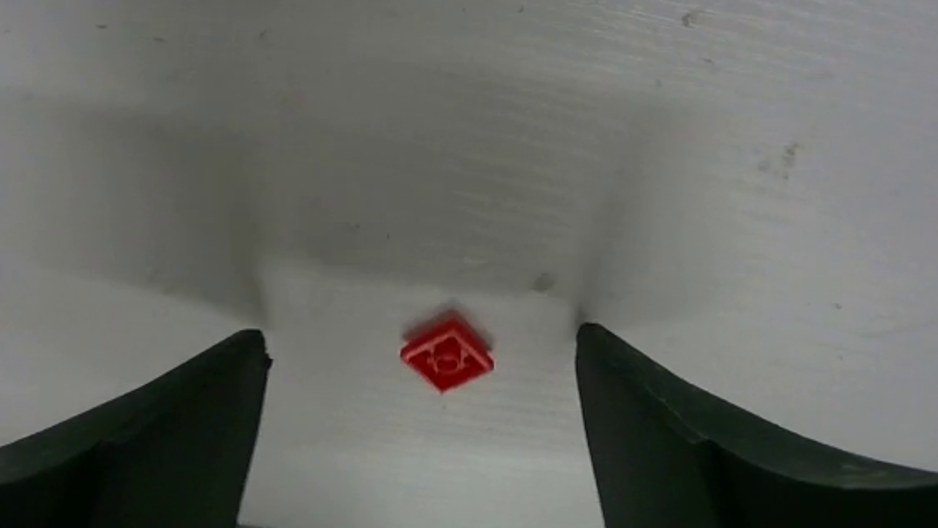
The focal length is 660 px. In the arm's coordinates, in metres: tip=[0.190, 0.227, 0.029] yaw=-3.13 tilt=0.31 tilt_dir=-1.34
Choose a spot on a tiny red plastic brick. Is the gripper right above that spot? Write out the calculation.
Tiny red plastic brick: at (446, 351)
Where the gripper would land: (422, 328)
Offset right in the picture ~ 0.006 m
Offset up in the picture ~ -0.005 m
Picture right, in the arm's axes = (cos(yaw), sin(yaw)) = (cos(-3.13), sin(-3.13)) = (-1.000, -0.012)
Picture up, in the arm's axes = (-sin(yaw), cos(yaw)) = (0.012, -1.000)
Move = offset right * picture right + offset up * picture up = 0.006 * (-1.000, -0.012) + (-0.005) * (0.012, -1.000) = (-0.006, 0.005) m
Target = tip + move = (0.190, 0.227) + (-0.006, 0.005) = (0.184, 0.232) m
Distance to move = sqrt((-0.006)**2 + 0.005**2) = 0.008 m
Lined up (within 0.02 m)? 0.008 < 0.02, so yes
